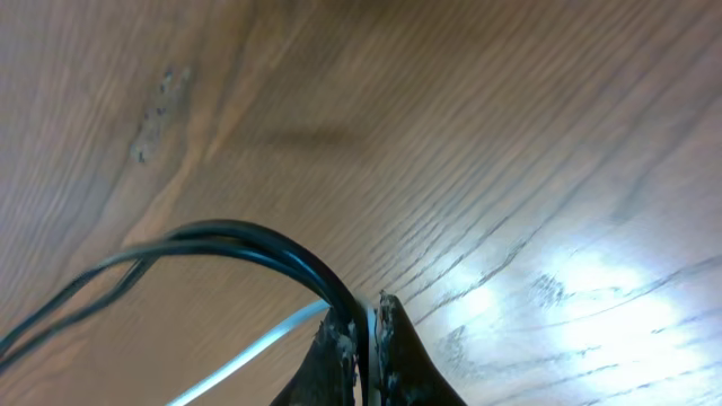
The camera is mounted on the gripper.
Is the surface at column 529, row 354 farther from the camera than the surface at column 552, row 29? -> Yes.
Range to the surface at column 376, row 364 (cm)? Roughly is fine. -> The surface at column 376, row 364 sits about 6 cm away.
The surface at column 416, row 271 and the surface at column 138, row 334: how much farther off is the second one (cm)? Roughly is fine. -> I'd say 10 cm.
